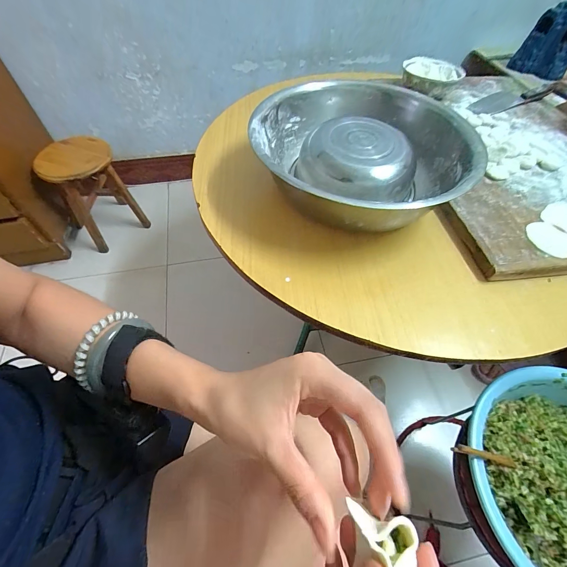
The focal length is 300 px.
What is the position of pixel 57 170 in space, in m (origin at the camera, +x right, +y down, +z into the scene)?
(-0.702, -0.352, 0.934)

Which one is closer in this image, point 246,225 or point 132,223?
point 246,225

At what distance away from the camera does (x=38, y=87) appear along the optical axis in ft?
3.67

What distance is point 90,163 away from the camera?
0.92m

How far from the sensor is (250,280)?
46.3 centimetres

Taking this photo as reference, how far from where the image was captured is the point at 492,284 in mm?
459

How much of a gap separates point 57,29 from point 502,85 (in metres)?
1.32

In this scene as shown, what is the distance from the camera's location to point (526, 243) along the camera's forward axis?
467mm

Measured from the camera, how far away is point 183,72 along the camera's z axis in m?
1.08

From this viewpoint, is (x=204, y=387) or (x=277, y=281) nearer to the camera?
(x=204, y=387)

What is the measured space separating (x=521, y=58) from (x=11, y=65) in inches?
65.99

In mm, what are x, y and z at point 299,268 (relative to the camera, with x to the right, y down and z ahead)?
(26, -23, 469)

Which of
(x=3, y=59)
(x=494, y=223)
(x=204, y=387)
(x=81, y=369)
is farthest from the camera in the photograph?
(x=3, y=59)

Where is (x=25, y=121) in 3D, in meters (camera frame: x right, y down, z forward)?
(-0.901, -0.566, 1.053)

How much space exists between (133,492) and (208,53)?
1216 mm

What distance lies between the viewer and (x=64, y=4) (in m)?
0.93

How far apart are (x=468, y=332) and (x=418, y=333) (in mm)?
71

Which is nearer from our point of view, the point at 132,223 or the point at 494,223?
the point at 494,223

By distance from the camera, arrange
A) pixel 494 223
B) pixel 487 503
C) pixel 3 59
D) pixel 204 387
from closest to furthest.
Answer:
1. pixel 204 387
2. pixel 487 503
3. pixel 494 223
4. pixel 3 59

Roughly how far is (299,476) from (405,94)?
2.071 feet

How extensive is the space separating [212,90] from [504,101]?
3.041 feet

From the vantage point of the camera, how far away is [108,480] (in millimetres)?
324

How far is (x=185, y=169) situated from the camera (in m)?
1.29
